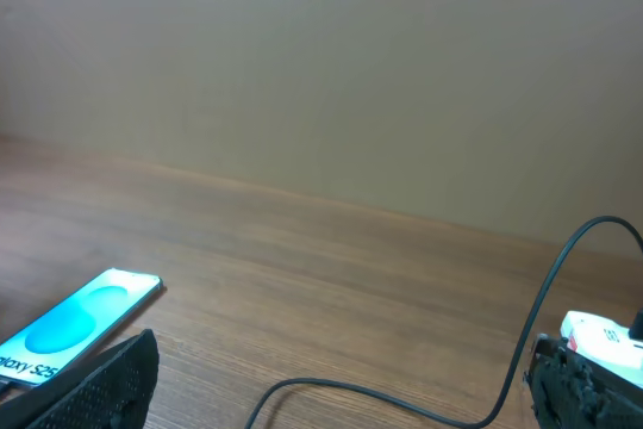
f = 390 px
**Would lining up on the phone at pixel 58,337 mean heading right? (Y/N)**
N

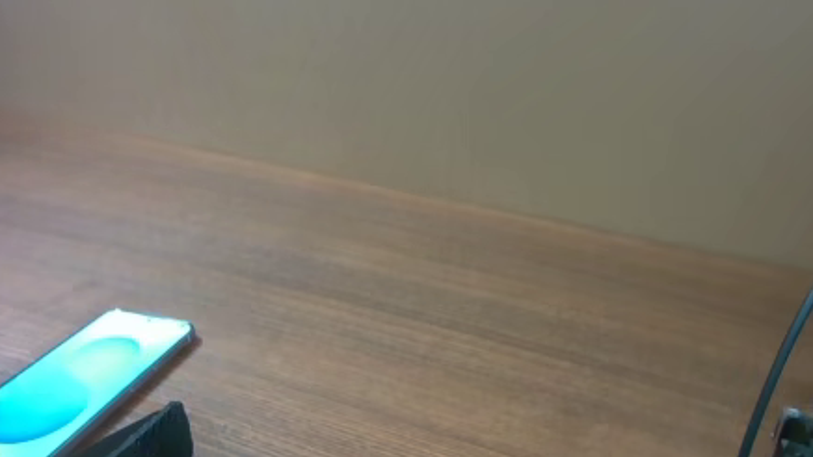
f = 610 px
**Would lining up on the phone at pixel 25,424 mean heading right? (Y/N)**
N

